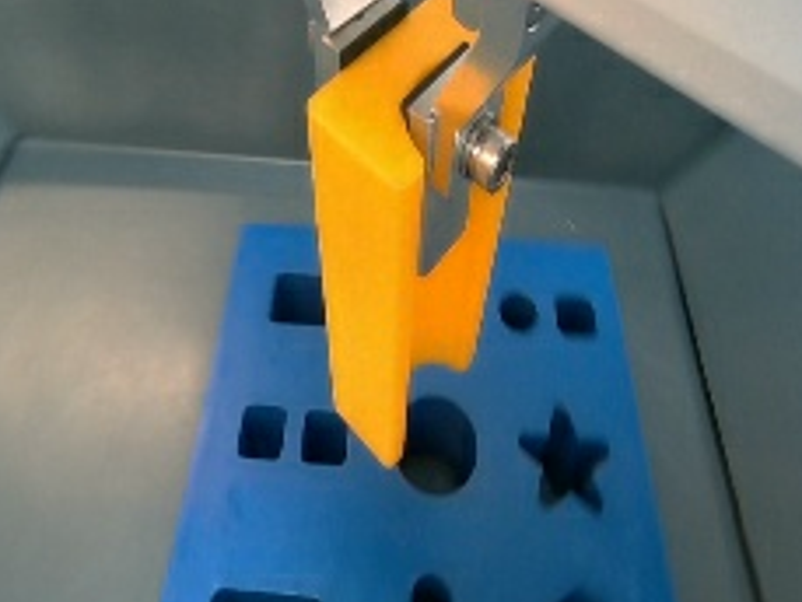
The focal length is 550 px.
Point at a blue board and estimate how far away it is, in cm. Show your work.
Pixel: (502, 596)
Edges: (187, 498), (653, 498)
Size in pixels = 653 - 187 = 466 px
True size ≈ 22.6 cm
Depth = focal length × true size / size in pixels = 550 × 22.6 / 466 = 26.7 cm
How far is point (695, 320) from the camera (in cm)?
36.6
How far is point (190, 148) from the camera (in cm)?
45.6
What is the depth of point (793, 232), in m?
0.312
